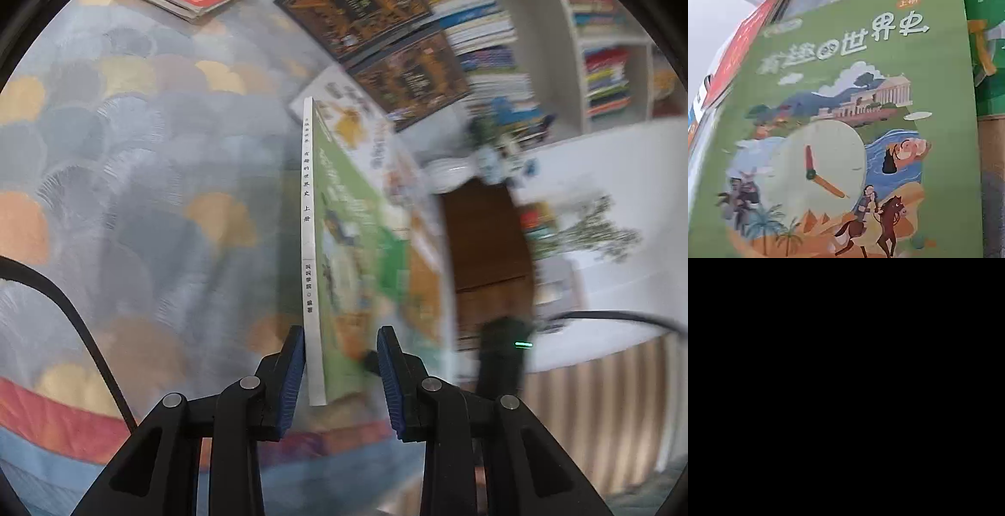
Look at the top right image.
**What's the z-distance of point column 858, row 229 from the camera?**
Roughly 12.7 cm

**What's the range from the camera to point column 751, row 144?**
Roughly 18.7 cm

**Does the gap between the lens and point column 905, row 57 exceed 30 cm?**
No

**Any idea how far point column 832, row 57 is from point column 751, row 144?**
Roughly 7.4 cm

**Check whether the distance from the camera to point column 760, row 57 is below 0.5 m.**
Yes

